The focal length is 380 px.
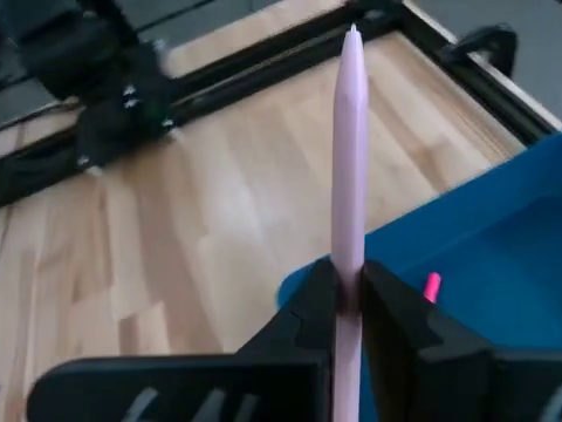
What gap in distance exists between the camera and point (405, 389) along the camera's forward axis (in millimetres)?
61

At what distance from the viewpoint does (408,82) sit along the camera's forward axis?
41.8cm

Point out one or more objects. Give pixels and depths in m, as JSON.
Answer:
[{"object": "smooth pale pink pencil", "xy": [349, 164], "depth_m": 0.092}]

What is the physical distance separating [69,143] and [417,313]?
1.759 feet

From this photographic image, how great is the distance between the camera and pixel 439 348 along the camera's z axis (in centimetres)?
5.8

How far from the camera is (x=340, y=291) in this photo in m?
0.094

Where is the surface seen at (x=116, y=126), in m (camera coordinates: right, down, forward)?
(-0.190, -0.099, 0.460)

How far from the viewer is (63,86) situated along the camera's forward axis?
415mm

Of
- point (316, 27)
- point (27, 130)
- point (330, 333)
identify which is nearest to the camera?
point (330, 333)

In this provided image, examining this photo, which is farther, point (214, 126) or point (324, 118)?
point (214, 126)

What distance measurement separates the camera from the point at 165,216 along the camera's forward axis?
40.8 centimetres

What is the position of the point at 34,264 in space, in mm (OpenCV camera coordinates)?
(-258, 56, 422)

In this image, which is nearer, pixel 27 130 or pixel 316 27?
pixel 316 27

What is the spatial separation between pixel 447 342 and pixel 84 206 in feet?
1.524

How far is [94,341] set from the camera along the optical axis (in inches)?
13.65

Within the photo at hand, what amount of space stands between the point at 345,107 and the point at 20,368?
1.292 ft

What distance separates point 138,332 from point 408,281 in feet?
0.762

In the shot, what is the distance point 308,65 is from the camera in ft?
1.573
